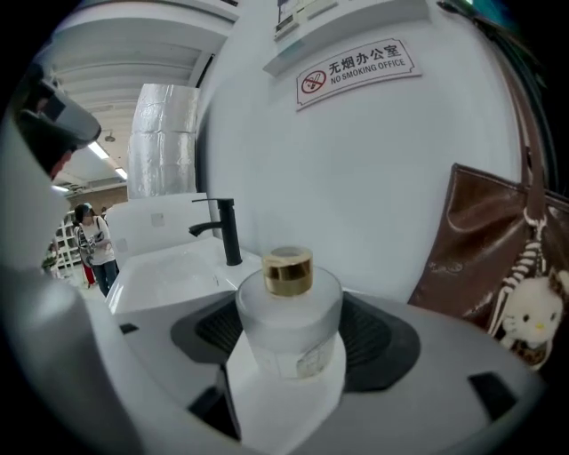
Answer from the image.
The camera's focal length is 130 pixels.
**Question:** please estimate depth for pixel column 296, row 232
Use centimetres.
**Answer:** ~30.5 cm.

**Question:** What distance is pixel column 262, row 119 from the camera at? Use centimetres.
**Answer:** ~32.7 cm.

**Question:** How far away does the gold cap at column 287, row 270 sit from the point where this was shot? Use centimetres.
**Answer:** ~6.5 cm.

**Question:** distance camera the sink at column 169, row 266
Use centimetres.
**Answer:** ~40.8 cm.

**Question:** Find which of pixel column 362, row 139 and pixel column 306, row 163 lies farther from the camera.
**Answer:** Pixel column 306, row 163.

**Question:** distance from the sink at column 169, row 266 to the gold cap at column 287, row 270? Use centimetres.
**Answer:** ~58.5 cm.

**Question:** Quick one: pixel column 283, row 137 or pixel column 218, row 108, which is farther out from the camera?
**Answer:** Pixel column 218, row 108.

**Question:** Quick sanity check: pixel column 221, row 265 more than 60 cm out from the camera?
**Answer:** No.

